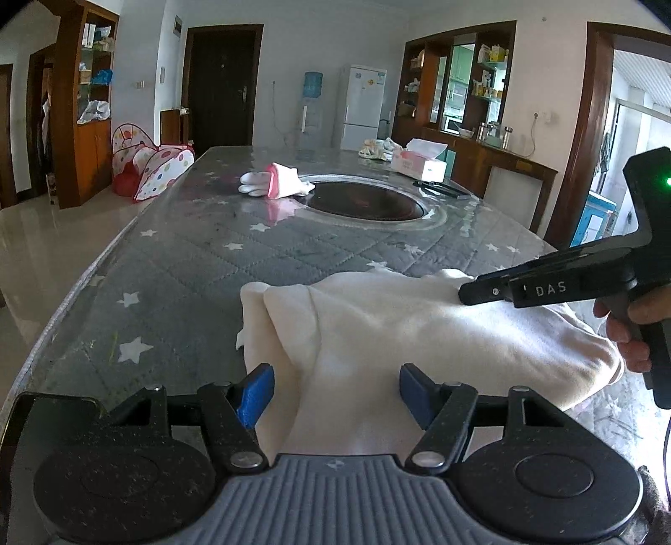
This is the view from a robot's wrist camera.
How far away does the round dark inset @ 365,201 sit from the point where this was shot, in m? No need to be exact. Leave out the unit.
0.52
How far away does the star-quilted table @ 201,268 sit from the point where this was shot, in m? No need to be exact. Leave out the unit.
0.27
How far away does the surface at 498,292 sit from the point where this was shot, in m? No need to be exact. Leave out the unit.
0.21
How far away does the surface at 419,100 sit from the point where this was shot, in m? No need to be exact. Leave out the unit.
3.49
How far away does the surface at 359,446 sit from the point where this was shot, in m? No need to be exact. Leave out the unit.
0.13
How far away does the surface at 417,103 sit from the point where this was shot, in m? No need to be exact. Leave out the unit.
3.53
